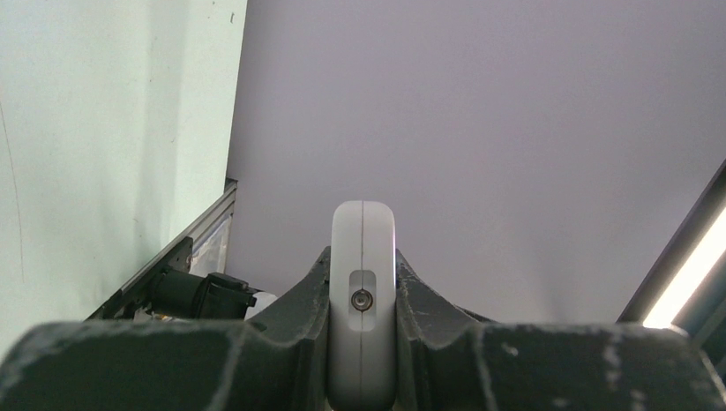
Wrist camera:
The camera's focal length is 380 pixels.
The camera sees the surface at (x=395, y=107) at a depth of 718 mm.
The surface at (x=233, y=272) sits 893 mm from the camera.
Of the two, the surface at (x=582, y=276) and the surface at (x=611, y=139), the farther is the surface at (x=582, y=276).
The z-distance from the camera to the surface at (x=348, y=140) is 750 mm.
The surface at (x=595, y=271) sits 824 mm from the camera.
The camera is separated from the surface at (x=274, y=50) by 694 mm.
